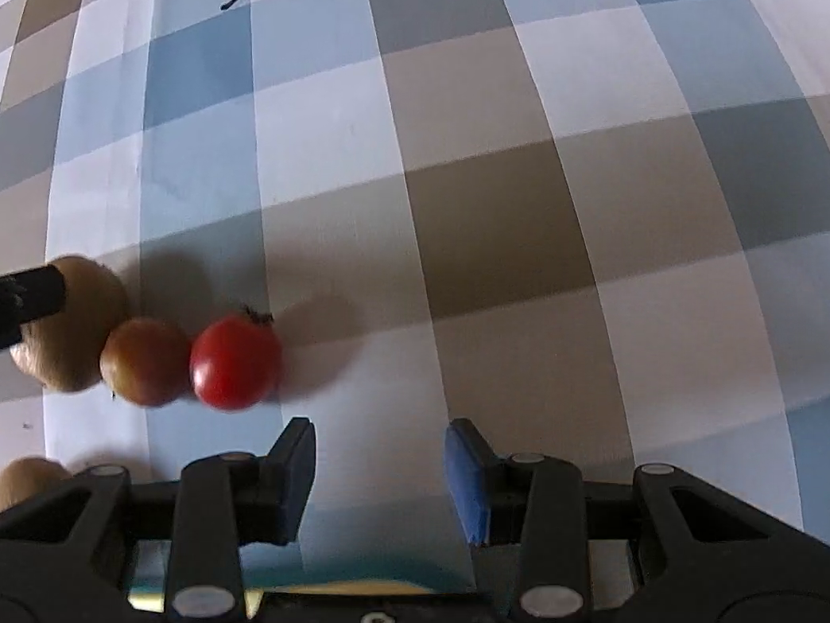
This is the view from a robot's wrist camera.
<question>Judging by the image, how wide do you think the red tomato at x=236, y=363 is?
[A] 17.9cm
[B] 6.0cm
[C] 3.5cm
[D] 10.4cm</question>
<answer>[C]</answer>
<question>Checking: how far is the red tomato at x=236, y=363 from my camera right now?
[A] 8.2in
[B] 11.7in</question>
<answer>[A]</answer>
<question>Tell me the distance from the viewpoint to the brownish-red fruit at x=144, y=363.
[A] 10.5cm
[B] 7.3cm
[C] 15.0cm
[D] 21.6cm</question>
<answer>[D]</answer>
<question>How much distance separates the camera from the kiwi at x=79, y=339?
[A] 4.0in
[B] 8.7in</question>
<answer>[B]</answer>
